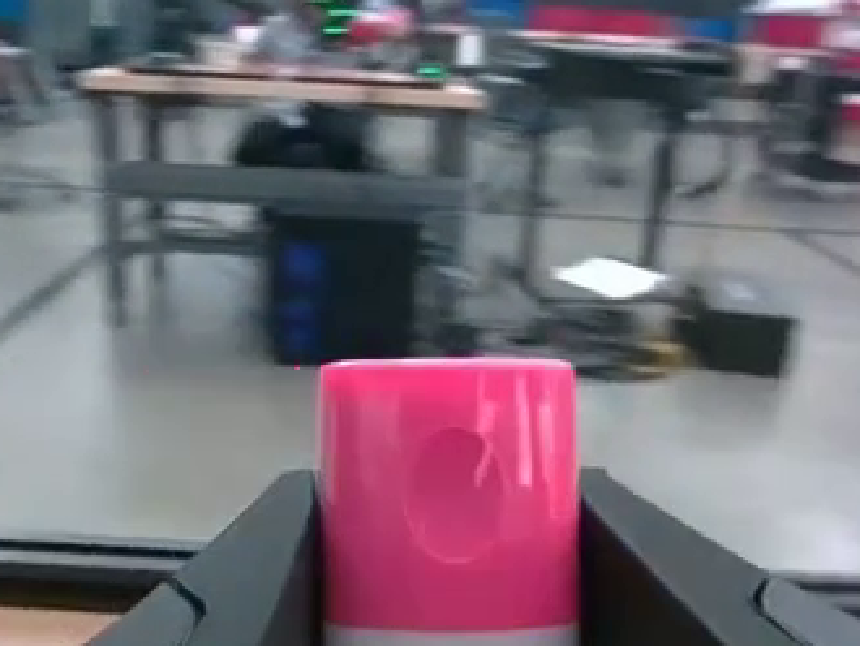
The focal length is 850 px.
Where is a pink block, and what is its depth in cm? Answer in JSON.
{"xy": [449, 462], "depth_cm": 8.6}
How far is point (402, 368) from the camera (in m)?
0.090
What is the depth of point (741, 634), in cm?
6.4
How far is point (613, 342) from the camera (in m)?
2.983
